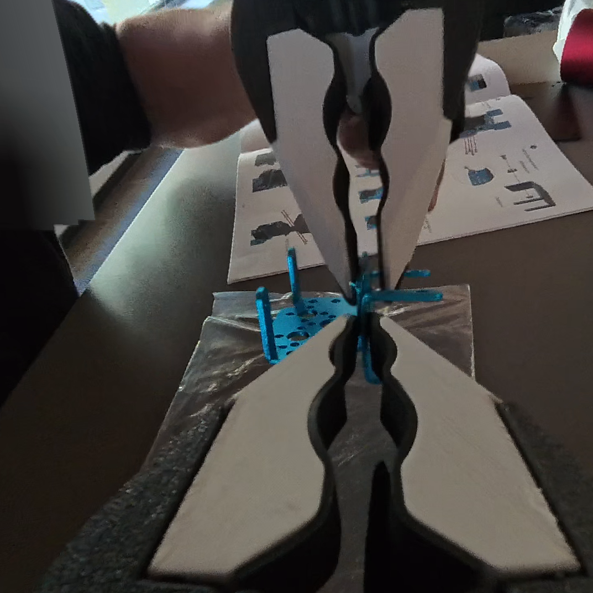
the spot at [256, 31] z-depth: 18.6 centimeters.
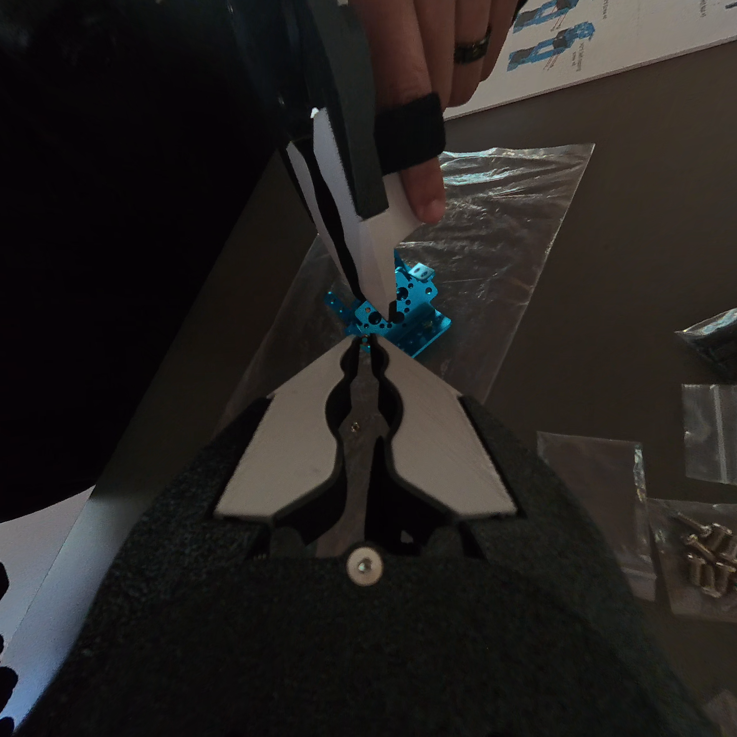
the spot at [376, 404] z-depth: 19.4 centimeters.
